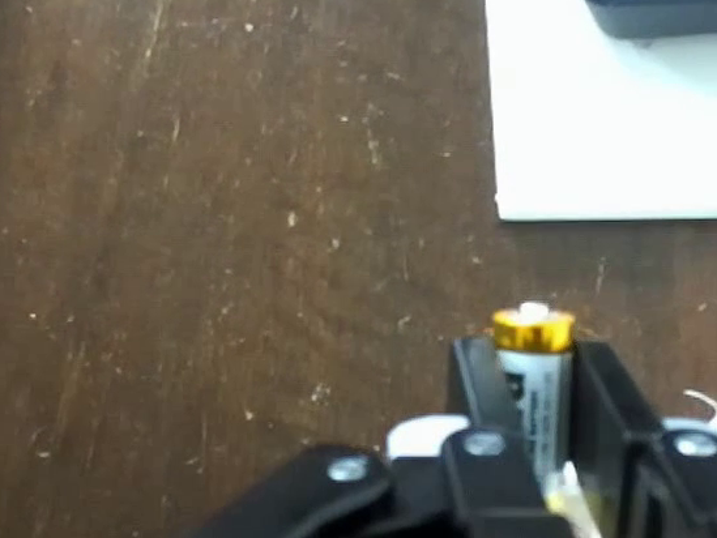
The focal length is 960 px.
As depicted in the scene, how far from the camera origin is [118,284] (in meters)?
0.235

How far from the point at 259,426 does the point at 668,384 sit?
3.94 inches

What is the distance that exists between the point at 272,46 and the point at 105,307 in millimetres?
82

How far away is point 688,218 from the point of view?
246 millimetres

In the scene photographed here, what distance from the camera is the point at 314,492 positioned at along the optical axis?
11.4cm

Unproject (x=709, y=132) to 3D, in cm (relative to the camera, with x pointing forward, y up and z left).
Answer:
(24.9, 3.5, -9.1)

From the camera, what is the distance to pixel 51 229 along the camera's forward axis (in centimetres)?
23.8

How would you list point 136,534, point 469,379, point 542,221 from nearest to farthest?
1. point 469,379
2. point 136,534
3. point 542,221

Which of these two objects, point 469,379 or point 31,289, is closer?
point 469,379

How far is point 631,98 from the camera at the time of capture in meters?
0.251

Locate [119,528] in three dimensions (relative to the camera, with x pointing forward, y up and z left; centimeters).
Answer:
(21.9, -6.0, 5.5)

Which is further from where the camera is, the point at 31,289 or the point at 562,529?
the point at 31,289

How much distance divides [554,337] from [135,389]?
0.361 feet

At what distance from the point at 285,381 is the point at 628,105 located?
4.50 inches

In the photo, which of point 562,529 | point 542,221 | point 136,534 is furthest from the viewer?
point 542,221

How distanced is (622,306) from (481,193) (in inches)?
1.78

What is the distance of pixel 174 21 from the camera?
0.257 meters

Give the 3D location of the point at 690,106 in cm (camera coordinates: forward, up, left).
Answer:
(25.1, 4.2, -8.6)

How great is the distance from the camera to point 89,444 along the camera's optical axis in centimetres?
22.4

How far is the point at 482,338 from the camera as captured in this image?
16.6cm

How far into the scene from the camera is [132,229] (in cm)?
23.9

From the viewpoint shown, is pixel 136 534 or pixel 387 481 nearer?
pixel 387 481

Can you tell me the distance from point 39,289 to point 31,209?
0.069ft
